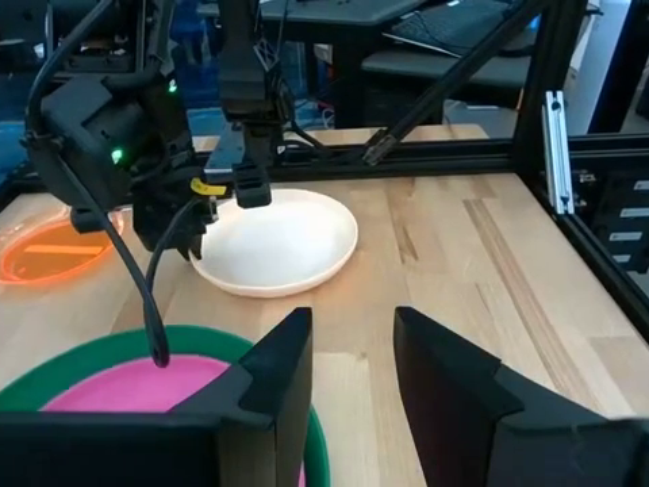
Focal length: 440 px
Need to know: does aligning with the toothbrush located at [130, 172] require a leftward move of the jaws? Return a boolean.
no toothbrush in view
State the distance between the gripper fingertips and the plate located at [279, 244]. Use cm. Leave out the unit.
39.7
